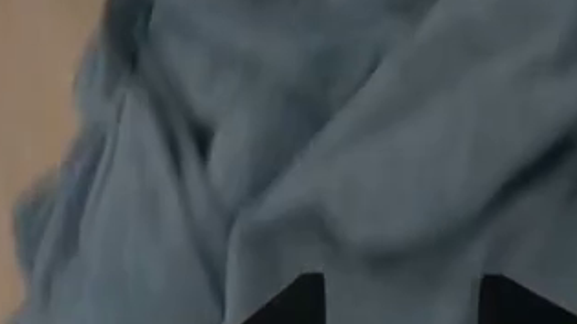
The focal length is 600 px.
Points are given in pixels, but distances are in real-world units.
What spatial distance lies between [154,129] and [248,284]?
60 mm

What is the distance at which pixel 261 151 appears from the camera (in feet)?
0.591

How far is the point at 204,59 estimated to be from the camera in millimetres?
193

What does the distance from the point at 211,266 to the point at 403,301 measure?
6.2 cm

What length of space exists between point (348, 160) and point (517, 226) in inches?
1.85

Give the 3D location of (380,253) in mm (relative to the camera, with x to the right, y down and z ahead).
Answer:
(24, 24, 154)

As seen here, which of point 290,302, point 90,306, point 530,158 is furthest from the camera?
point 90,306

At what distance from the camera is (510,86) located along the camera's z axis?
141mm

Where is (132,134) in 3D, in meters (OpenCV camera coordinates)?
(-0.049, -0.008, 0.197)

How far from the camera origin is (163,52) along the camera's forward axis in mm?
197

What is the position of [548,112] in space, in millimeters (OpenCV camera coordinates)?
(62, -12, 136)

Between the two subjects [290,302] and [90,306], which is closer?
[290,302]

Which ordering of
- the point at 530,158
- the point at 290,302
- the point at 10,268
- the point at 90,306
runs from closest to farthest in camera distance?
the point at 290,302 < the point at 530,158 < the point at 90,306 < the point at 10,268

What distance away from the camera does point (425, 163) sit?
14.7cm

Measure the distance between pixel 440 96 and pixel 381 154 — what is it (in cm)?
2.1

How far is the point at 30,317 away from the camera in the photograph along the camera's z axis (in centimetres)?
21.1

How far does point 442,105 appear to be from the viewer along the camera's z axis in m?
0.148

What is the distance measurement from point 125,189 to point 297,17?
0.077m

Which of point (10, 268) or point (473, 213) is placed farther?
point (10, 268)

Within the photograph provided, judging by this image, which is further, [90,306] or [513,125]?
[90,306]

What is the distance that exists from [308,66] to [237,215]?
0.049m

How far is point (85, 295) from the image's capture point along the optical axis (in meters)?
0.198

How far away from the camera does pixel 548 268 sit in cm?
14.5
